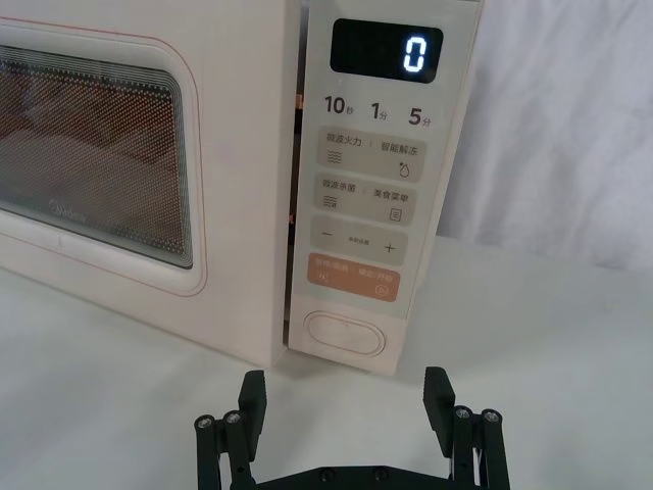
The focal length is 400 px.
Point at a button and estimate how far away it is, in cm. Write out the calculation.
Location: (345, 335)
Endpoints: (304, 322), (384, 344)
Apparent size = √((384 - 304)² + (344 - 322)²) = 83 px
Physical size ≈ 5.6 cm
Distance = focal length · physical size / apparent size = 400 · 5.6 / 83 = 27.0 cm
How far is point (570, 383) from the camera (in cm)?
31.6
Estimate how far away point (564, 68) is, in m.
0.47
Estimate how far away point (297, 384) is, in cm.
28.8
